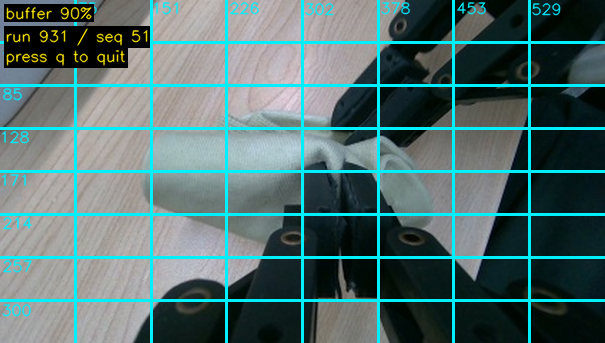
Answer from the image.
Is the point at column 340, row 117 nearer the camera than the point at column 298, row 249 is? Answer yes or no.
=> No
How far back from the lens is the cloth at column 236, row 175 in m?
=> 0.090
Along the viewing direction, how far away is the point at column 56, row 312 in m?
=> 0.133
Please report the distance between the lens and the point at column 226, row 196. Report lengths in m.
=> 0.093
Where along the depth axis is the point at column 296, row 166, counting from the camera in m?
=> 0.091
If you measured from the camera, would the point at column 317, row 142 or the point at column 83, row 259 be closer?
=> point at column 317, row 142
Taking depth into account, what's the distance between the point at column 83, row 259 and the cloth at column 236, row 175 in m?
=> 0.101
